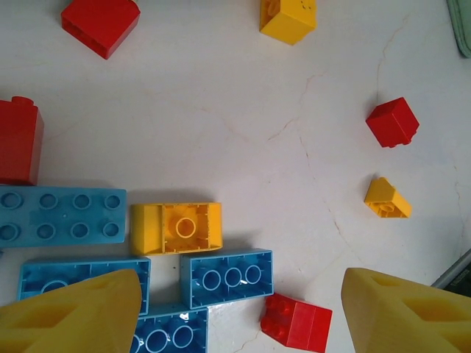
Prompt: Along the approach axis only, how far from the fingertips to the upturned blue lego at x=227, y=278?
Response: 8.2 centimetres

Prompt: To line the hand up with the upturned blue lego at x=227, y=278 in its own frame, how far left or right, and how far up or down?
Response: Left: 0.8 centimetres, down: 8.0 centimetres

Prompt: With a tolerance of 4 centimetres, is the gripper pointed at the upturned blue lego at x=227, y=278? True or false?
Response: False

